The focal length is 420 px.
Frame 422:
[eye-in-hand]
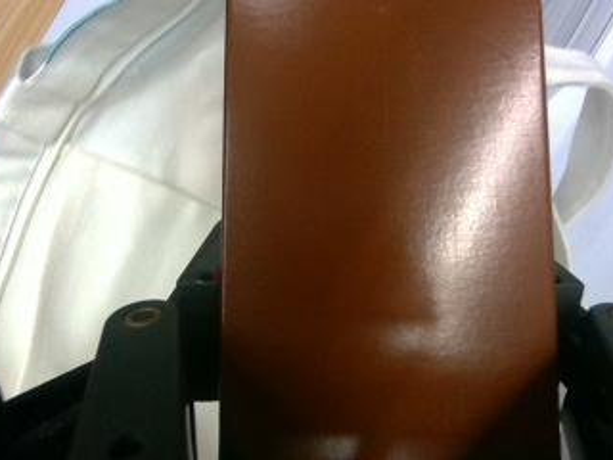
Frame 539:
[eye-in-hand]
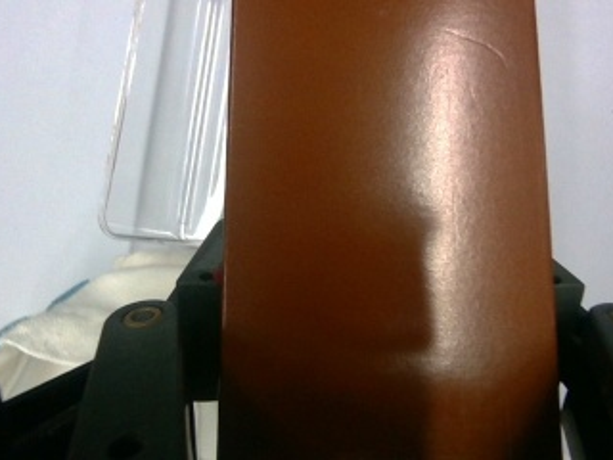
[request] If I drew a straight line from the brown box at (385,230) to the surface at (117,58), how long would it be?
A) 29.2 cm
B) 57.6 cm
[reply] A) 29.2 cm
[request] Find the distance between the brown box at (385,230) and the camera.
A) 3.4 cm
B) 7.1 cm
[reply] B) 7.1 cm
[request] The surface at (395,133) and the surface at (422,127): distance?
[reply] 0.5 cm
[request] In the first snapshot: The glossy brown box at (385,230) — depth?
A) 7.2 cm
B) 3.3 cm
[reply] A) 7.2 cm
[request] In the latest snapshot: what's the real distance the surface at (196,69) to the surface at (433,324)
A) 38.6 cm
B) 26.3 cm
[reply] B) 26.3 cm
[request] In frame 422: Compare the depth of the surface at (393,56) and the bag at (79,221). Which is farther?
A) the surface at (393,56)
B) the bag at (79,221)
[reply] B) the bag at (79,221)
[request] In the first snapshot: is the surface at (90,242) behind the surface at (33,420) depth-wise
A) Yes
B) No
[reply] A) Yes
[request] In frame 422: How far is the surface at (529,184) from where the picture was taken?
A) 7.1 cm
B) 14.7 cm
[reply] A) 7.1 cm
